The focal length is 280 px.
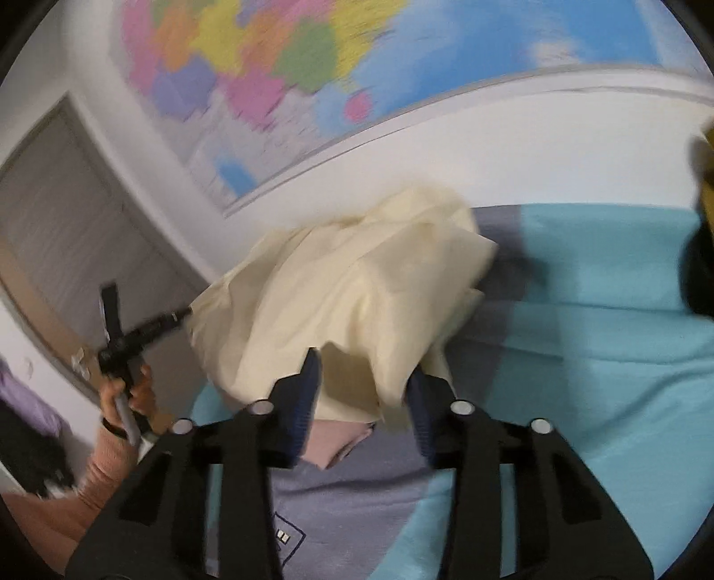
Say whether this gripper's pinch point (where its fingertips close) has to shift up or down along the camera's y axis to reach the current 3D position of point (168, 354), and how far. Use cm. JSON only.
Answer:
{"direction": "down", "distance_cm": 26.3}

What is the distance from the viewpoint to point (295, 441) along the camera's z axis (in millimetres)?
68

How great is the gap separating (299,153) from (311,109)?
2.79 inches

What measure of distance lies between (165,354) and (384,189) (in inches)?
51.43

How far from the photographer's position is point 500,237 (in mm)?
213

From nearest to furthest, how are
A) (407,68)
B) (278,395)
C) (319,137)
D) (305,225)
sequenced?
(278,395), (407,68), (319,137), (305,225)

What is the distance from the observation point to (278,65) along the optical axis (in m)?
0.195

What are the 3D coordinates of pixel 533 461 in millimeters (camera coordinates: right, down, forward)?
(47, 44, 51)

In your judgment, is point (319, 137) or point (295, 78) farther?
point (319, 137)

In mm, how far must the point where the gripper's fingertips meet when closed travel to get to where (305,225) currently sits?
330

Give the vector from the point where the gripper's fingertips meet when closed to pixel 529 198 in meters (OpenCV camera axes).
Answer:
(0.136, -0.112, 0.049)

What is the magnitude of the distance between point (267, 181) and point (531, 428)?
0.419m

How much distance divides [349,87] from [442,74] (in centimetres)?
8.5

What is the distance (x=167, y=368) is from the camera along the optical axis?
1078 mm

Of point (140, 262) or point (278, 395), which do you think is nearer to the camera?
point (278, 395)

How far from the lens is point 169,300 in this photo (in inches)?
44.45

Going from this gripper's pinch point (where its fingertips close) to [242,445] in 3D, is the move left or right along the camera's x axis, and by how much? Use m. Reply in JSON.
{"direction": "left", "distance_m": 0.031}

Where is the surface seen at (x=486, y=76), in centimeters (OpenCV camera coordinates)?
(8.6, -14.4, 12.5)

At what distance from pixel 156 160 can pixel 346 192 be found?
66.8cm

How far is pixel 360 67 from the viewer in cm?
16.7

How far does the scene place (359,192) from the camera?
29.4 centimetres

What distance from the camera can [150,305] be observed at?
3.457ft

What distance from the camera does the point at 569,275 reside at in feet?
0.553

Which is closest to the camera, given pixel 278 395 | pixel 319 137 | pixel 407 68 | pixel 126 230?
pixel 278 395

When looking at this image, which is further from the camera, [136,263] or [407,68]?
[136,263]

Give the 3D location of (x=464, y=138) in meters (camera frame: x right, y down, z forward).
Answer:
(0.083, -0.119, 0.175)

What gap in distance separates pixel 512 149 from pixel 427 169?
81mm
